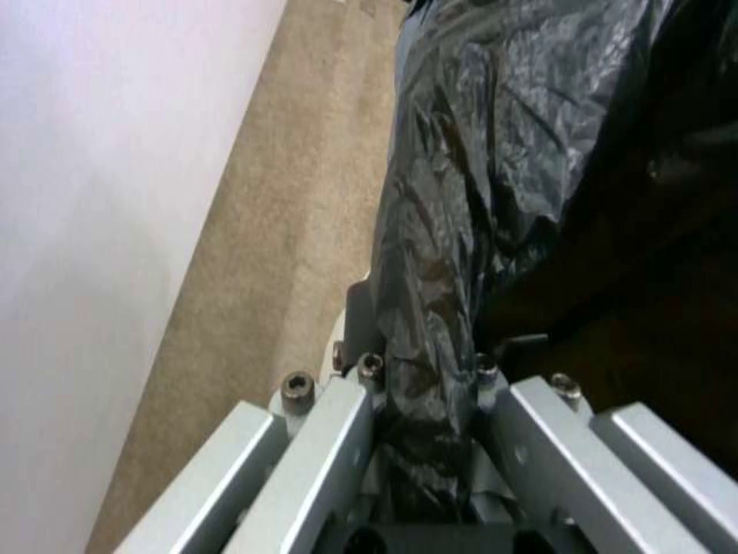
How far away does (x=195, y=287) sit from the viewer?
1.711 feet

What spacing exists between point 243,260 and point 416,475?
20.28 inches

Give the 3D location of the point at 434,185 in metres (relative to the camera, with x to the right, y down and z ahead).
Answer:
(0.018, -0.018, 0.101)

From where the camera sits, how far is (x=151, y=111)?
0.355 metres

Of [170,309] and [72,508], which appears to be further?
[170,309]

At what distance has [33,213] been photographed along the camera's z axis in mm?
232

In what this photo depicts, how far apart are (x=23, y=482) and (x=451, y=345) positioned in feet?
1.068

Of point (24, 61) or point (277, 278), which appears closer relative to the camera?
point (24, 61)

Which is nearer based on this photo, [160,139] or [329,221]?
[160,139]

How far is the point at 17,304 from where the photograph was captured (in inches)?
9.08

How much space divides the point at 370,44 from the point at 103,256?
2.567 feet

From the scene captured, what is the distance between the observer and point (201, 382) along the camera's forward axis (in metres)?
0.467

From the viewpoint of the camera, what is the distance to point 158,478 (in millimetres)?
409

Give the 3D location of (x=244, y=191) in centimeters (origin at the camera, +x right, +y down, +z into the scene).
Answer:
(-20.6, -10.3, 62.0)

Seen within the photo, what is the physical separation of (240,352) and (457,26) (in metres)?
0.453

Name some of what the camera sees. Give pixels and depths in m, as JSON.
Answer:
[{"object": "crinkled bag", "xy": [430, 292], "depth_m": 0.094}]

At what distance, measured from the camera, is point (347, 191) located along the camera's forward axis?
26.85 inches

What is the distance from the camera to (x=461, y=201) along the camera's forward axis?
0.327 ft
